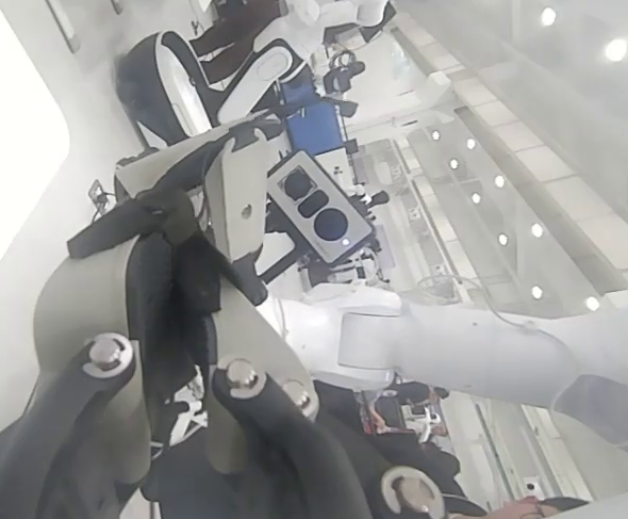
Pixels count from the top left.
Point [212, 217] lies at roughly 15.8 cm from the camera.
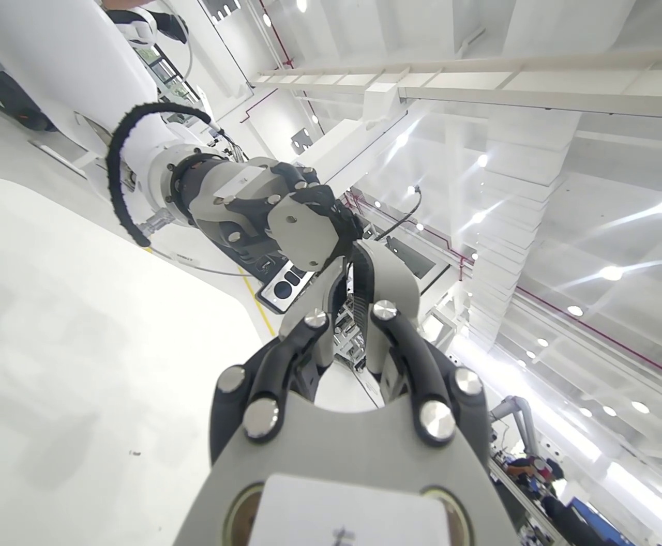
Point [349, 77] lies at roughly 441.5 cm from the camera.
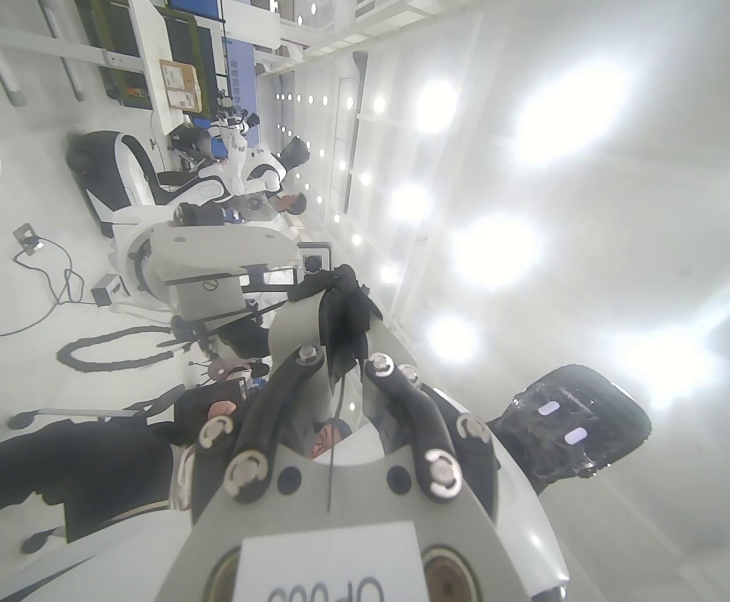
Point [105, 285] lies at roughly 170.9 cm from the camera.
